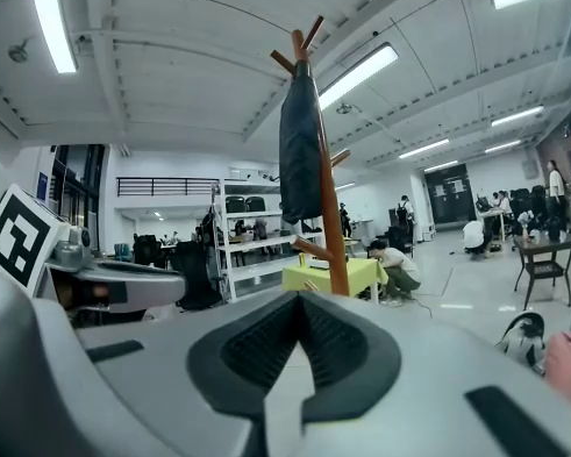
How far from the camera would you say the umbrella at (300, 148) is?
About 24 cm.
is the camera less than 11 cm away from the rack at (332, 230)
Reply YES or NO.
NO
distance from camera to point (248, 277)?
It's 201 cm away.
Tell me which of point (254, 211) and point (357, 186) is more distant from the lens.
Point (357, 186) is further.
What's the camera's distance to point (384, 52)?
It's about 81 cm away.
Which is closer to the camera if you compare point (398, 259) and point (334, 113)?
That's point (398, 259).
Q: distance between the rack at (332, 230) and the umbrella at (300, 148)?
Around 14 cm, point to point.
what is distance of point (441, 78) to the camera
Its depth is about 121 cm.
